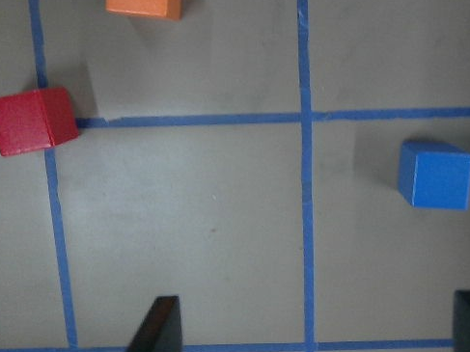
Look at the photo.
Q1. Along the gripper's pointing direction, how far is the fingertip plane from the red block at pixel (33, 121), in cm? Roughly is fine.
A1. 22 centimetres

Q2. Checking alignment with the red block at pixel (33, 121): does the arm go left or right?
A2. left

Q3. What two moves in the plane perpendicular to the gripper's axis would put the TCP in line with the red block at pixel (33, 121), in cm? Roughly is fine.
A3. 22 centimetres to the left; 5 centimetres up

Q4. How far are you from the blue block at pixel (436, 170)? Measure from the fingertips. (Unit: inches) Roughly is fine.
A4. 10 inches

